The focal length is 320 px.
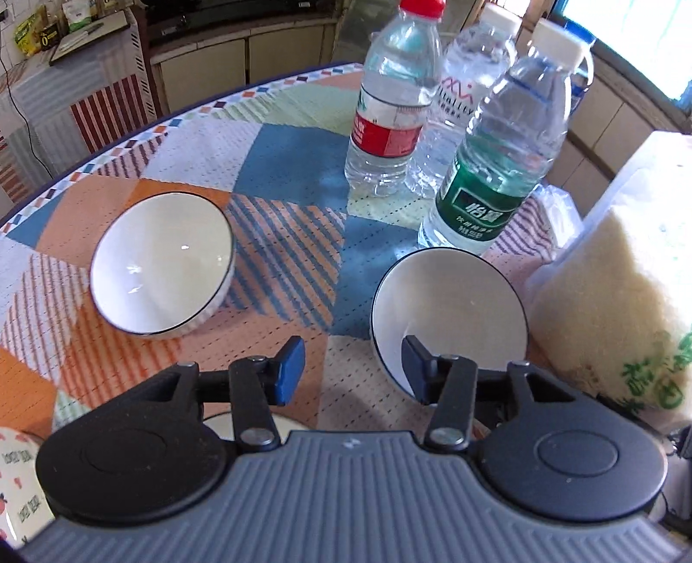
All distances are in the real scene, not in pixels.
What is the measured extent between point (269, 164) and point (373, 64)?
17.1 centimetres

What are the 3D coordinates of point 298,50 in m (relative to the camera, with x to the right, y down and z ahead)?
(-0.209, -0.884, 1.095)

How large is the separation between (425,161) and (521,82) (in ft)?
0.528

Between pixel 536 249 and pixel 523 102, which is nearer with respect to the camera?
pixel 523 102

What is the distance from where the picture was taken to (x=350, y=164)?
0.317m

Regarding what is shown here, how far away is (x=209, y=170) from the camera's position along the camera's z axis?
32.8 cm

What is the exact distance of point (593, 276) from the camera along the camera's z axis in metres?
0.193

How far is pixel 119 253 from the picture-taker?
0.214 metres

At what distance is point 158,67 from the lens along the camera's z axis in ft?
2.612

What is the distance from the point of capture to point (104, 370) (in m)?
0.209

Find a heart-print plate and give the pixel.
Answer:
(17, 477)

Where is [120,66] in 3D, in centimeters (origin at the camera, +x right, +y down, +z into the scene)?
(-73.7, -64.7, 68.7)

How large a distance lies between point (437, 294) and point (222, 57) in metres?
1.167

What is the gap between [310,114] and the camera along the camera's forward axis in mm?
399

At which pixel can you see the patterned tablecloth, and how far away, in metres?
[286,173], 0.338 metres

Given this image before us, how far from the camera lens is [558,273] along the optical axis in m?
0.244

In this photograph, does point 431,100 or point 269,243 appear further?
point 269,243

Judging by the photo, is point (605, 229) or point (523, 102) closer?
point (523, 102)

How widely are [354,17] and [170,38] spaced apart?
2.108ft
